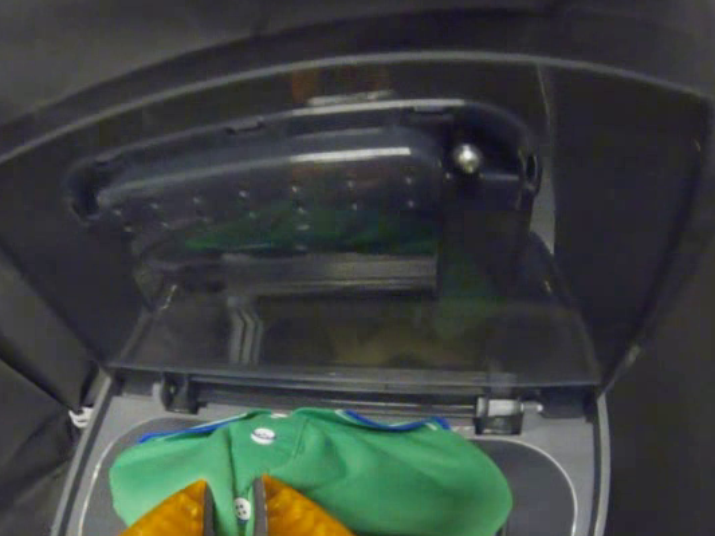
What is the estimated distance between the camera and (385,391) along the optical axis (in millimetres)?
260

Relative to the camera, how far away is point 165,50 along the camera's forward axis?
1.261 feet

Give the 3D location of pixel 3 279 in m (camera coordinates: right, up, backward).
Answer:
(-0.704, -0.007, -0.658)

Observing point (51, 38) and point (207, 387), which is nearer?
point (207, 387)

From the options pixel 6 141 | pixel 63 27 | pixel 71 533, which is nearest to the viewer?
pixel 71 533

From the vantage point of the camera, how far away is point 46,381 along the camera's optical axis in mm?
841

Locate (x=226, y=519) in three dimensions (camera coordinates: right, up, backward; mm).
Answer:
(-34, -85, -103)

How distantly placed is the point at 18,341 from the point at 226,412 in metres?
0.887

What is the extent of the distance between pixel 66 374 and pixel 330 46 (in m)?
1.044

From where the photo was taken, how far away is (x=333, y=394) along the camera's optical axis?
0.267 metres

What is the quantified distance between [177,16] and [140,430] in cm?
45.9

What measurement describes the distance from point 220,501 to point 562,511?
23.4 centimetres

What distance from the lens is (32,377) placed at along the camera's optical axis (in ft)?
2.657

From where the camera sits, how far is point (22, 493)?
2.211ft

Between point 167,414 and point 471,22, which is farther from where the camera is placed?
point 471,22

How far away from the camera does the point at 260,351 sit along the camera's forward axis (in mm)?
250

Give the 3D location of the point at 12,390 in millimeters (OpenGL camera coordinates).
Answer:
(-779, -316, -720)

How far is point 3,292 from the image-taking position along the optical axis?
686 mm

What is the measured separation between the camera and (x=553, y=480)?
8.97 inches

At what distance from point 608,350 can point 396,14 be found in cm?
39.6

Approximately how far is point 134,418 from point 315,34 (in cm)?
45.3

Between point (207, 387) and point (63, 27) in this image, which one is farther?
point (63, 27)

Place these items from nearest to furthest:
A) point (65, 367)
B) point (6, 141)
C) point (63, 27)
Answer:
point (63, 27) < point (6, 141) < point (65, 367)
